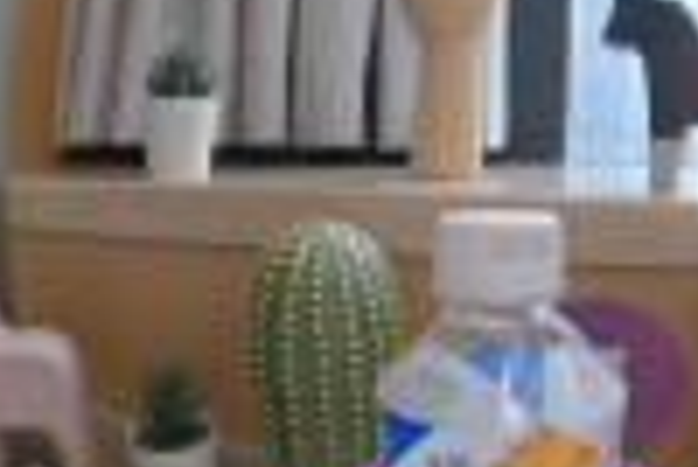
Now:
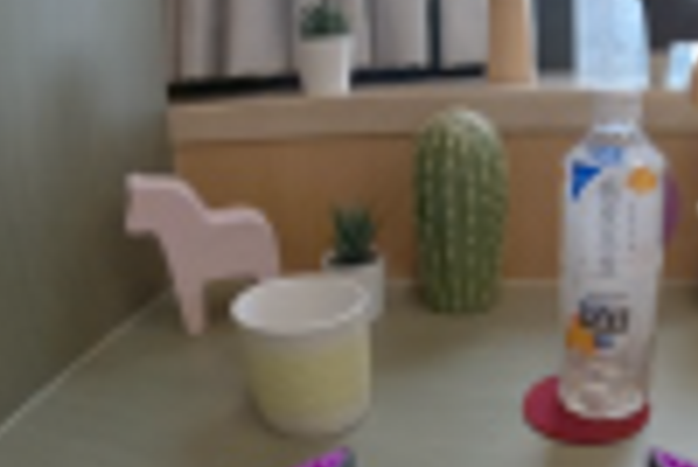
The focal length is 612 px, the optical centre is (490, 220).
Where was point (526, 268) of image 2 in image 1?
hidden
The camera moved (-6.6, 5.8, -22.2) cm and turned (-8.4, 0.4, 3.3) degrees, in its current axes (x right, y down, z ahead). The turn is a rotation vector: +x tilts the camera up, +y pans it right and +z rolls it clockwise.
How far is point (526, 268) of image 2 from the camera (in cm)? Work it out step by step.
In image 1: hidden, so can't triangulate
Estimated depth ≈ 64.6 cm
